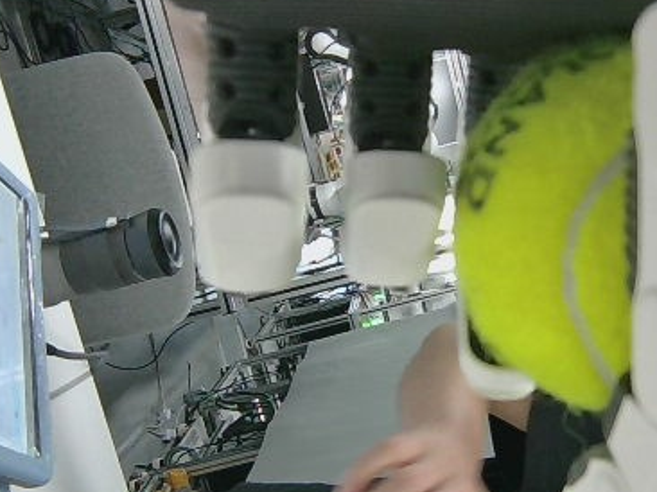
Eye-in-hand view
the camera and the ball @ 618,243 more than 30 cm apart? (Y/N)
N
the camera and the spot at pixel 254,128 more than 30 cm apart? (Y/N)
N
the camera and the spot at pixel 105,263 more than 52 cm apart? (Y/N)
Y
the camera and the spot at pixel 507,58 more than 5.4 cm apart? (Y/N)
Y
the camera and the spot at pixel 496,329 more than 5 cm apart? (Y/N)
Y
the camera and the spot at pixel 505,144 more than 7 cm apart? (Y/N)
Y
